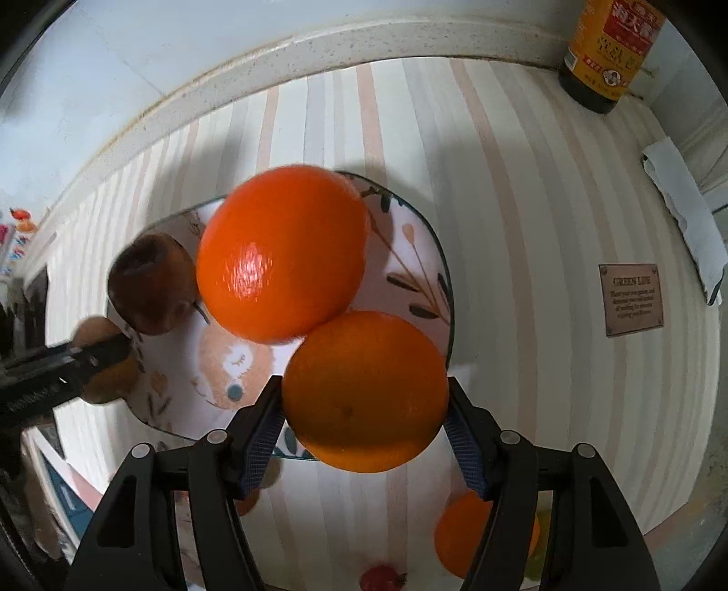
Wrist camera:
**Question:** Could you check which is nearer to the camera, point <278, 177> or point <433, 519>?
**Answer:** Point <278, 177> is the nearer one.

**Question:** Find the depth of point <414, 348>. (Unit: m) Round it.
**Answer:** Roughly 0.09 m.

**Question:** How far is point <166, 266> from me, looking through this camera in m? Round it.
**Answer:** It's 0.12 m away.

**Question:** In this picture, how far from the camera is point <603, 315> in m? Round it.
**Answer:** I'd say 0.13 m.

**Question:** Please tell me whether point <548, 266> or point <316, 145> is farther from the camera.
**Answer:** Point <316, 145>, I'd say.

